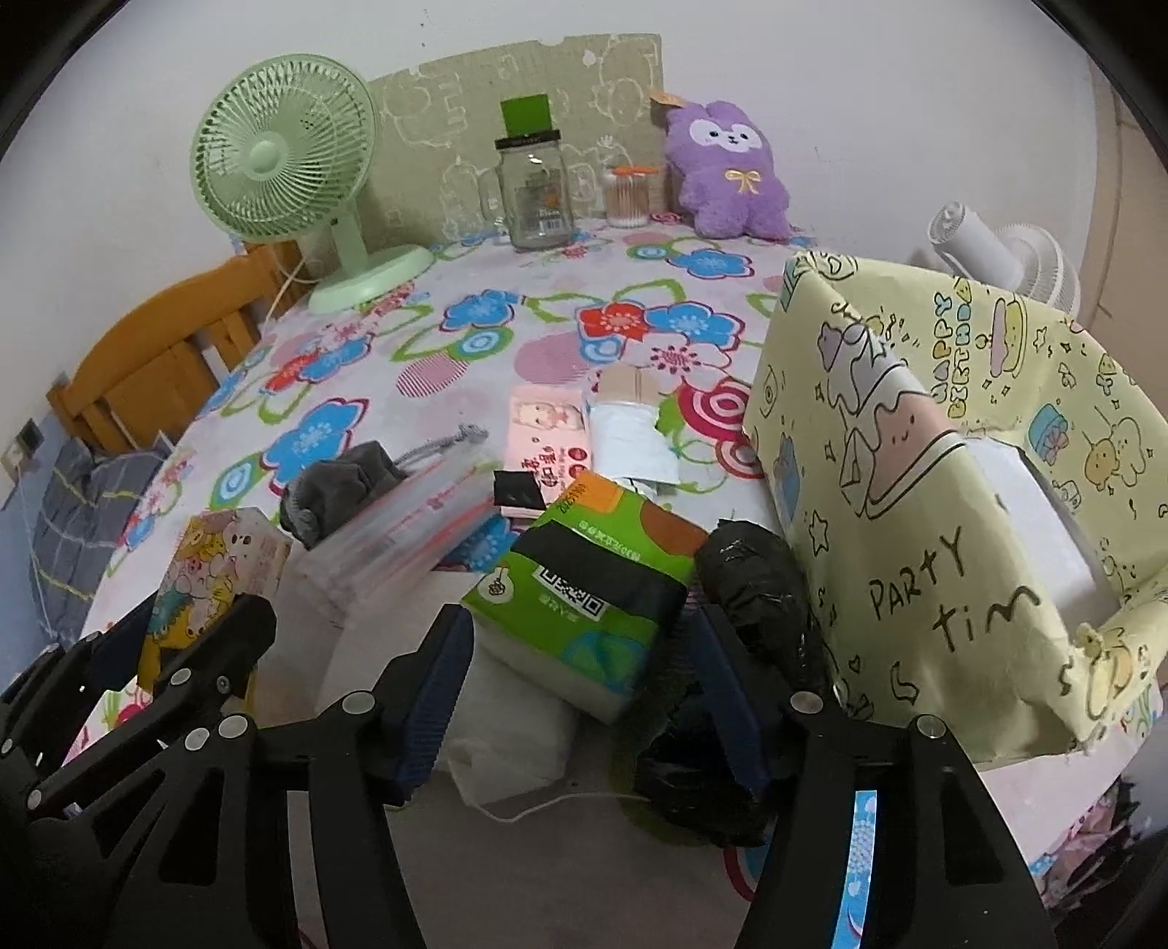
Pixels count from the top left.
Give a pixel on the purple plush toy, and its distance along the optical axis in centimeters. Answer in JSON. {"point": [731, 176], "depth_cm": 38.8}
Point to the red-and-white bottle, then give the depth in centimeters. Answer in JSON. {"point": null, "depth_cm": null}
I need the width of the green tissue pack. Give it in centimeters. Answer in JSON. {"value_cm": 5.2}
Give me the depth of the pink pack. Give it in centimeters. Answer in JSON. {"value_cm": 20.8}
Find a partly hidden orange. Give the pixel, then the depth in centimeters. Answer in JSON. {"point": null, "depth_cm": null}
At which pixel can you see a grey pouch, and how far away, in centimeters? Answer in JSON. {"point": [344, 482], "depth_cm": 16.1}
